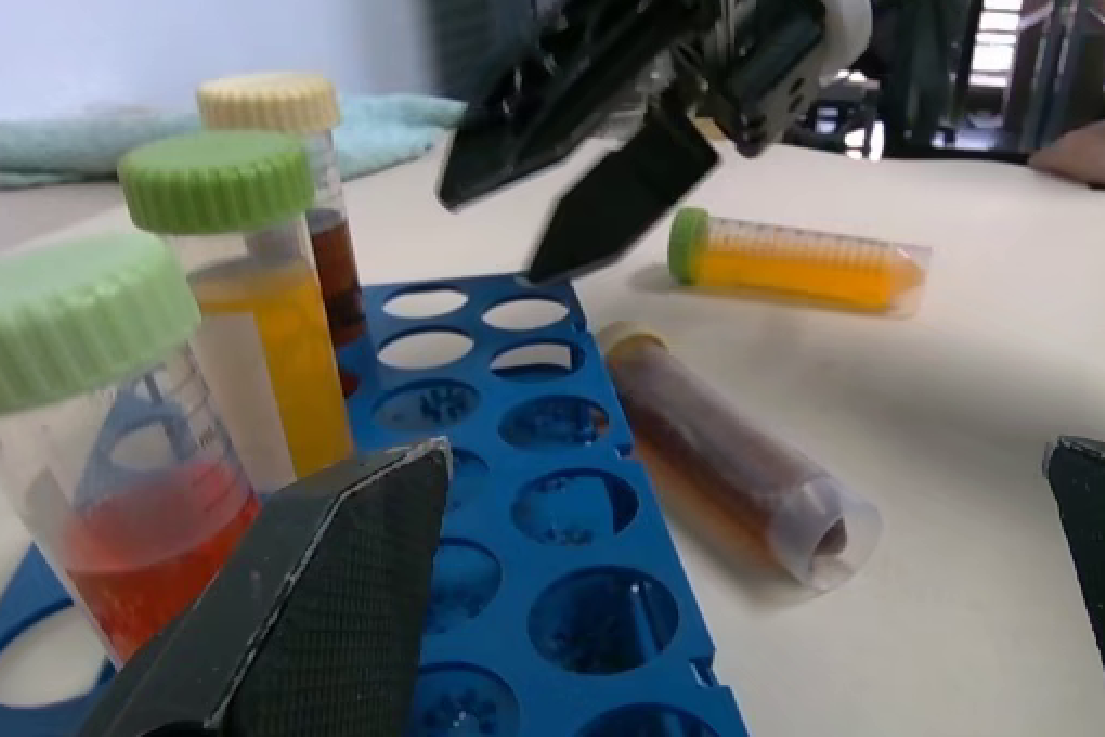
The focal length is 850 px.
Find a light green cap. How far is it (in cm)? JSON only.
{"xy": [692, 222], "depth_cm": 40.3}
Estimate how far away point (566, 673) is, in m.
0.151
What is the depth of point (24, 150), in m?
0.558
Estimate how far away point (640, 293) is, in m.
0.395
